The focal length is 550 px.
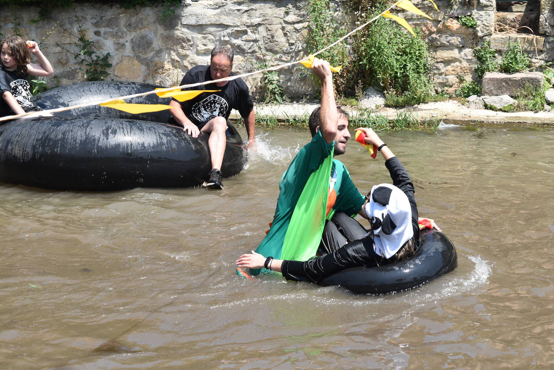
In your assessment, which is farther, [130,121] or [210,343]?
[130,121]

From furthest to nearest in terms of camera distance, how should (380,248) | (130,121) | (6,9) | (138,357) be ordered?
(6,9)
(130,121)
(380,248)
(138,357)

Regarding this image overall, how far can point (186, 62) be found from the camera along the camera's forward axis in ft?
30.0

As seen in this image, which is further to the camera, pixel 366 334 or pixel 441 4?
pixel 441 4

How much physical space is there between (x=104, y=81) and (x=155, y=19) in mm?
2657

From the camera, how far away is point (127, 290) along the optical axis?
3359mm

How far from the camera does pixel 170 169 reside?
5473 mm

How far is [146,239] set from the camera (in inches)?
166

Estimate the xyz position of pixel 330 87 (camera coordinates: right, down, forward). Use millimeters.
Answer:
(297, -543, 3078)

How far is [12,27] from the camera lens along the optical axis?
8.95 meters

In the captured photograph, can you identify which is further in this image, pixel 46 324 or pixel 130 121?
pixel 130 121

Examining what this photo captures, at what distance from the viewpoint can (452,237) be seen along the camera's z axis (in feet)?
13.8

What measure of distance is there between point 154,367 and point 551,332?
1984 mm

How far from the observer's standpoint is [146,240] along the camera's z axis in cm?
420

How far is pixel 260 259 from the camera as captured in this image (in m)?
3.42

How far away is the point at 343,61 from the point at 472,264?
5923mm

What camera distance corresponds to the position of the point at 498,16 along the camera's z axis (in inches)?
370

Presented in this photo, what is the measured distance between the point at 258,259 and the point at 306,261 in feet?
0.98

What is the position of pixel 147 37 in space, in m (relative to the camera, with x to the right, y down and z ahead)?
(-2.13, -2.43, 9.09)

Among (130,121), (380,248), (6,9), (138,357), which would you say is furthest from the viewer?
(6,9)

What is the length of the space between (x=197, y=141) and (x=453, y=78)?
5.20 metres

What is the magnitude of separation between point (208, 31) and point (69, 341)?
7.15 metres

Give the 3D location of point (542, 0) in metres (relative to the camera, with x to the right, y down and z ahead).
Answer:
(4.25, -2.95, 8.80)
